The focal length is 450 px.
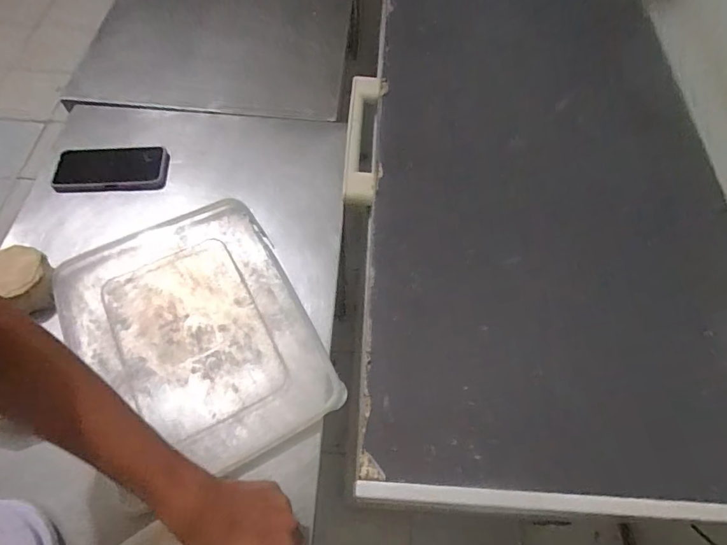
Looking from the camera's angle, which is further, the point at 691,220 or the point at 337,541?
the point at 337,541

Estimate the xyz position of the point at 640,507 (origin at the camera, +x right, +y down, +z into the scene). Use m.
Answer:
(0.301, 0.256, 0.490)

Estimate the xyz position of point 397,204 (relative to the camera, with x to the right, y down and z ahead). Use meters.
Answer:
(0.051, -0.102, 0.673)

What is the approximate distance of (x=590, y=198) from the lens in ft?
2.02

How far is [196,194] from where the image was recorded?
28.33 inches

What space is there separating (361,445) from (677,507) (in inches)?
13.94

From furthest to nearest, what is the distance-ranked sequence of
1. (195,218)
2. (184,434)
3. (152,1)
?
(152,1) → (195,218) → (184,434)

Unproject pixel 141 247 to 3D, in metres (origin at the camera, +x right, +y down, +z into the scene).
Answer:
(-0.317, -0.036, 0.642)

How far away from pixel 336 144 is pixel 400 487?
51.0cm

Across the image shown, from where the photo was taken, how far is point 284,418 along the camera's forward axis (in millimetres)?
543

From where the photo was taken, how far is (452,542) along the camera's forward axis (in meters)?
1.15

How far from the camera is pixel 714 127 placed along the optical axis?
3.222 ft

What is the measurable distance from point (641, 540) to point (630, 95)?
37.58 inches

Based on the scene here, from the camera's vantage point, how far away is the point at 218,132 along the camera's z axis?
766 millimetres

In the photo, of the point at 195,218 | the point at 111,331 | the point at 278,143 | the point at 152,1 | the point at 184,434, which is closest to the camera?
the point at 184,434

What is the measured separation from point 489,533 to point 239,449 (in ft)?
2.97

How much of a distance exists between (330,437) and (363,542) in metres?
0.27

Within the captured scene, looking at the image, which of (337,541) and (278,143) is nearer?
(278,143)

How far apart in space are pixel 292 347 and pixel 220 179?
1.047ft

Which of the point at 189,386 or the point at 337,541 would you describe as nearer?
the point at 189,386

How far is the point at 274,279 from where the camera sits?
0.63m

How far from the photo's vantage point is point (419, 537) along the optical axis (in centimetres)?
116.9

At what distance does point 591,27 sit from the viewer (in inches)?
30.46
